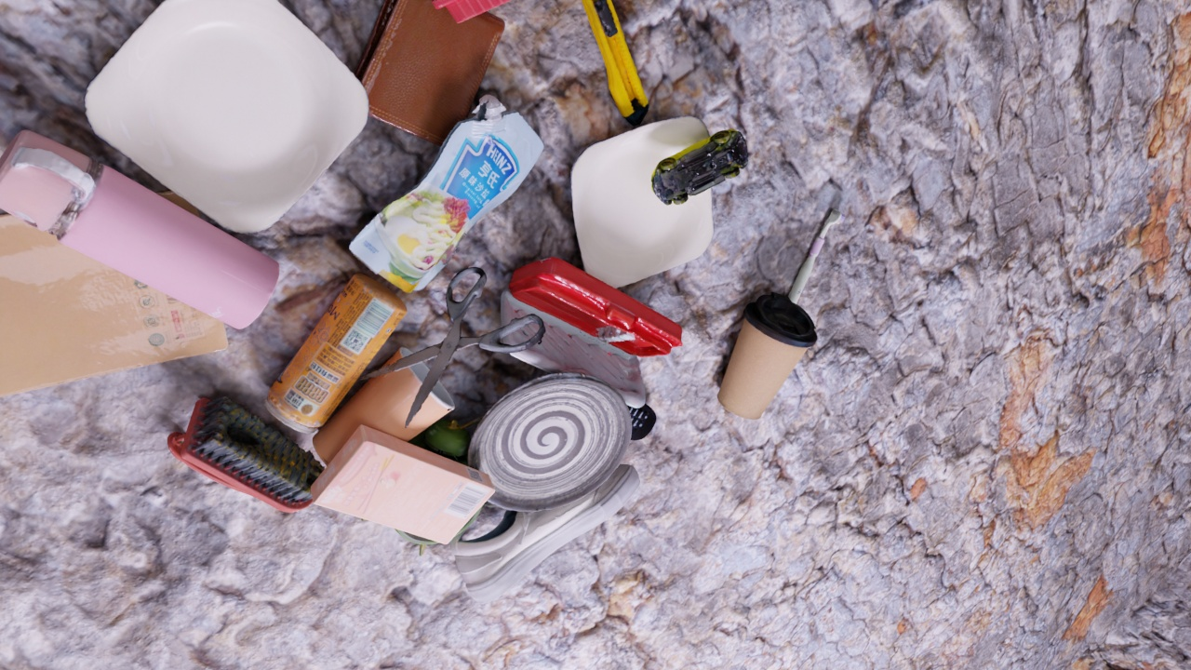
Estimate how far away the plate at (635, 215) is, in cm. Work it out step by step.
Edges: (642, 125), (642, 279)
Actual size ≈ 15.9 cm
Size in pixels = 279 - 125 = 154 px
Focal length ≈ 850 px
Distance = focal length * actual size / size in pixels = 850 * 15.9 / 154 = 87.8 cm
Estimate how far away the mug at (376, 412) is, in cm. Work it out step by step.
Edges: (312, 444), (452, 396)
Actual size ≈ 14.2 cm
Size in pixels = sqrt((452 - 312)^2 + (444 - 396)^2) = 148 px
Distance = focal length * actual size / size in pixels = 850 * 14.2 / 148 = 81.6 cm
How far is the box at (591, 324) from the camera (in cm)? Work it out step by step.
Edges: (514, 271), (669, 353)
Actual size ≈ 18.1 cm
Size in pixels = sqrt((669 - 514)^2 + (353 - 271)^2) = 175 px
Distance = focal length * actual size / size in pixels = 850 * 18.1 / 175 = 87.9 cm
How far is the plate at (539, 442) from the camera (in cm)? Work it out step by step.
Edges: (469, 443), (629, 443)
Actual size ≈ 16.6 cm
Size in pixels = 629 - 469 = 160 px
Distance = focal length * actual size / size in pixels = 850 * 16.6 / 160 = 88.2 cm
